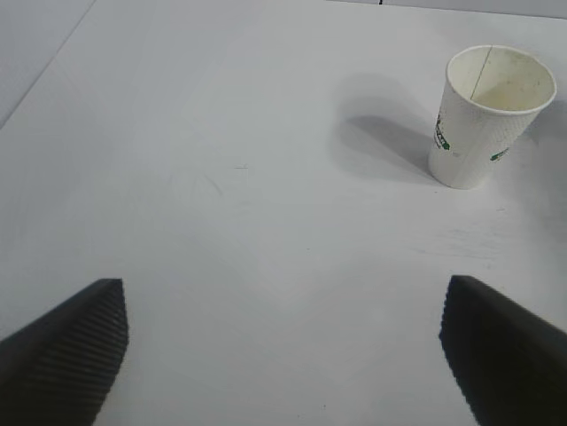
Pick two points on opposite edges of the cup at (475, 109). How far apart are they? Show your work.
True span ≈ 7.5 cm
Edges: (445, 84), (513, 141)
Apparent span = √((513 − 445)² + (141 − 84)²) = 89 px
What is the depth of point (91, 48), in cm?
59.0
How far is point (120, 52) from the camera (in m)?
0.584
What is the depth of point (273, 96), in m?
0.542
